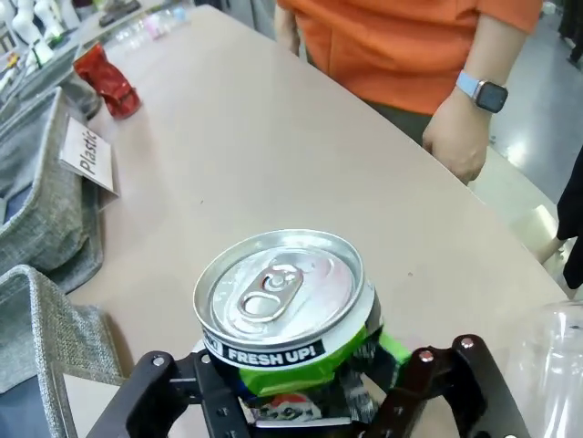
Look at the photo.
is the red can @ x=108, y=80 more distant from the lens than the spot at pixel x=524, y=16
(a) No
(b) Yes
(b) Yes
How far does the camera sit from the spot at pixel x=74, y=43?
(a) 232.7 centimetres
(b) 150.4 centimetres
(b) 150.4 centimetres
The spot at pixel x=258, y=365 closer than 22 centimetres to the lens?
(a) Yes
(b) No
(a) Yes
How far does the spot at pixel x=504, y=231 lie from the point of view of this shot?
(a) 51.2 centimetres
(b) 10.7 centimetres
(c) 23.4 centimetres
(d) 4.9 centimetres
(c) 23.4 centimetres
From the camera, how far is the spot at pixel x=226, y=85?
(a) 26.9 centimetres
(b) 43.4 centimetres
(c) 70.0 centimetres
(b) 43.4 centimetres
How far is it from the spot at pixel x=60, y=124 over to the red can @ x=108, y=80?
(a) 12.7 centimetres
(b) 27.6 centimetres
(a) 12.7 centimetres
